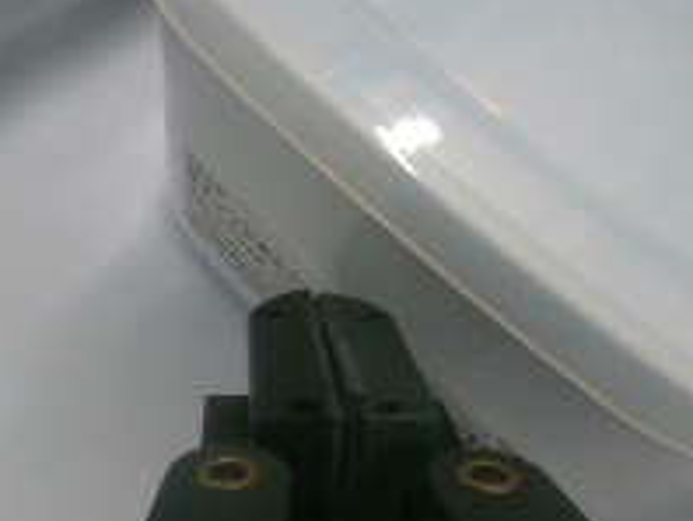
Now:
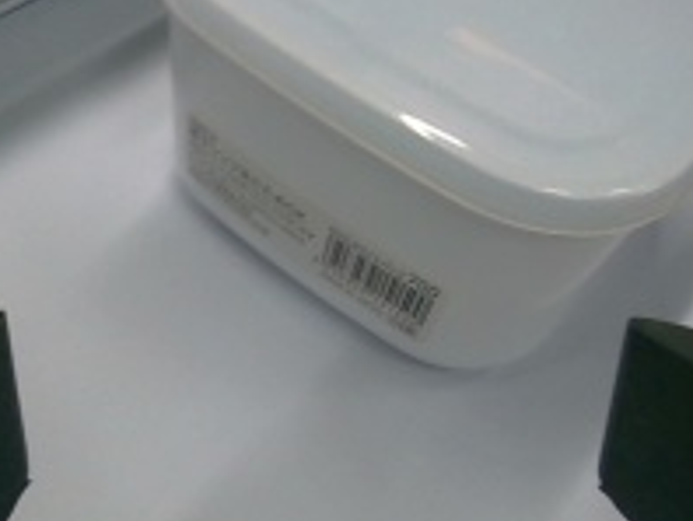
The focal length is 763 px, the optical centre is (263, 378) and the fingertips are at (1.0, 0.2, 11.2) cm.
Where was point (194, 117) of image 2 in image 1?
[192, 156]
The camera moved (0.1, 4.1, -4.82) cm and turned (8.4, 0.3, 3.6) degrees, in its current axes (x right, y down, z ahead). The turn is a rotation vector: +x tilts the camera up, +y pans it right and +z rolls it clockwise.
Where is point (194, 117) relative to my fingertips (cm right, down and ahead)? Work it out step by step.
In image 1: (192, 156)
Lens distortion: small
Corrected for the turn = (192, 156) rotated by (-8.4, -0.3, -3.6) degrees = (180, 278)
Disparity in y = 278 - 117 = 161 px
Pixels from centre = 278 - 378 = -100 px
Depth = (focal length × move down - pixels from centre × move ahead) / disparity = (763 × 4.1 - (-100) × (-4.82)) / 161 = (3128.3 - 482) / 161 = 2646.3 / 161 = 16.4 cm
Right of the camera = (x - centre x) × depth / focal length = (194 - 263) × 16.4 / 763 = -1.5 cm
Down from the camera = (y - centre y) × depth / focal length = (117 - 378) × 16.4 / 763 = -5.6 cm
From the fingertips = (right, down, depth) - fingertips = (-1.5, -5.6, 16.4) - (1.0, 0.2, 11.2) = (-2.5, -5.8, 5.2) cm
Between the fingers? no
